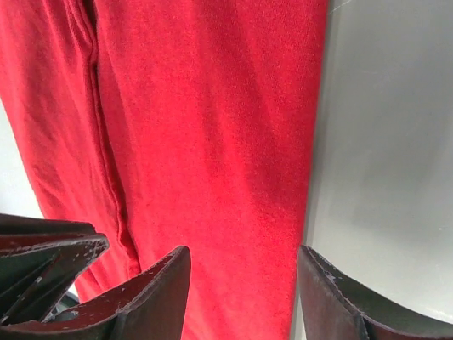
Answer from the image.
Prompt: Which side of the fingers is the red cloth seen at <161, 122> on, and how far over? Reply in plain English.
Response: The left/right gap between the gripper fingers and the red cloth seen at <161, 122> measures 45 mm left.

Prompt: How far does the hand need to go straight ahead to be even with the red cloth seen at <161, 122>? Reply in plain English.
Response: For the fingertips to be even with the red cloth seen at <161, 122>, the arm must advance 73 mm.

